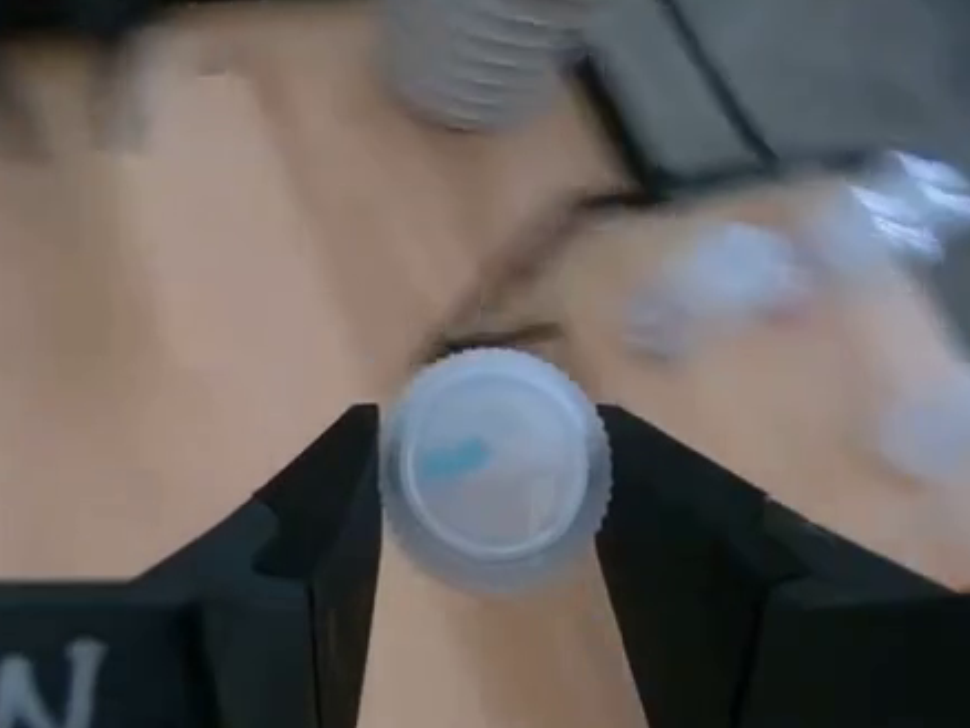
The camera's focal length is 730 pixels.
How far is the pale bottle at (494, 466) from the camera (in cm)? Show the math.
Physical size ≈ 3.3 cm
Endpoints: (494, 348), (494, 589)
Apparent size = 589 − 348 = 241 px
Depth = focal length × physical size / apparent size = 730 × 3.3 / 241 = 10.0 cm
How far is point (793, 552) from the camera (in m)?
0.067
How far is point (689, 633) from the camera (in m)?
0.071
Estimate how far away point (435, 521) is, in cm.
9.6
